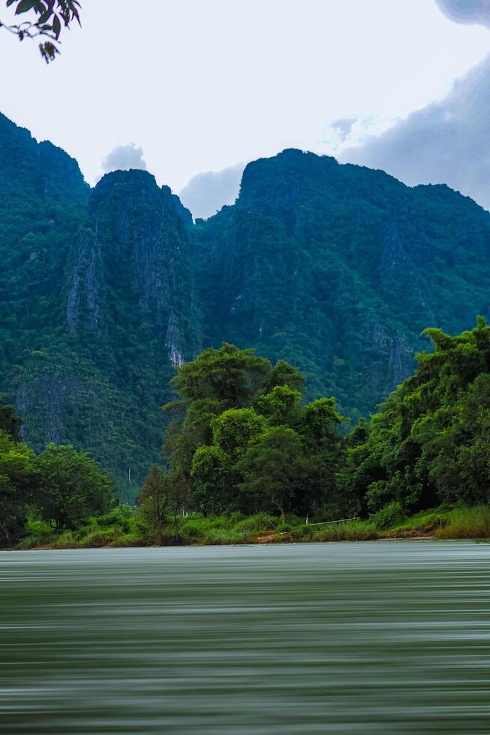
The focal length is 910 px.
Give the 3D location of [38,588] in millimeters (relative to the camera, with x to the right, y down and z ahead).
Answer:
(-1934, 2075, 8484)

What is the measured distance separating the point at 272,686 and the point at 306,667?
1.29 ft

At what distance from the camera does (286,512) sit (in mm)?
50535

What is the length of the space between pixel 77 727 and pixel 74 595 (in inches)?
207

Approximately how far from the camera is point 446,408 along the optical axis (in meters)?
40.3

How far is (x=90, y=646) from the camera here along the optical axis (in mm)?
3906

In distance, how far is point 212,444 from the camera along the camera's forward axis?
58.7 meters

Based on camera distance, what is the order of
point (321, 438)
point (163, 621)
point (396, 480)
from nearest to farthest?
point (163, 621)
point (396, 480)
point (321, 438)

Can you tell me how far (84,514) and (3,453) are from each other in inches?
257

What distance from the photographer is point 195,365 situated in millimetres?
61467

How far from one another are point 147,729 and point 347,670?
104 centimetres

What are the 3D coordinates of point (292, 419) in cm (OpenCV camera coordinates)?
(298, 326, 5703)

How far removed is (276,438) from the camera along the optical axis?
51096mm

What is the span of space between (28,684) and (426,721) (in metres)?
1.33

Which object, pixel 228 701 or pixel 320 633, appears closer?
pixel 228 701

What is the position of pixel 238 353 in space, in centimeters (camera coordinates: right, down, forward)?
(-46, -91, 6131)

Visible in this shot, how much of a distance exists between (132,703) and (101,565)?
44.7ft

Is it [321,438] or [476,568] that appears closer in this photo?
[476,568]

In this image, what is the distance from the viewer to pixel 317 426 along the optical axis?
5538 cm

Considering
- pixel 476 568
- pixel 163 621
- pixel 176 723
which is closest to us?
pixel 176 723

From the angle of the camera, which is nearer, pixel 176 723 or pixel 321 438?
pixel 176 723

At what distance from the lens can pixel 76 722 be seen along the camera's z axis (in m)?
2.35

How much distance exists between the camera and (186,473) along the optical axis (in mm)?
58063
